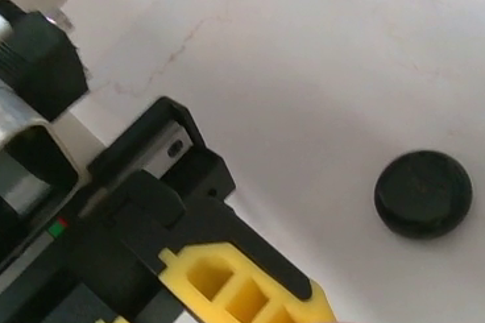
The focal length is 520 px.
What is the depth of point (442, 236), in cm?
27.2
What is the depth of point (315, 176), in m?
0.323
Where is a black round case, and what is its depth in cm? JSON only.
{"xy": [422, 194], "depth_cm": 26.7}
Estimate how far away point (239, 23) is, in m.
0.409
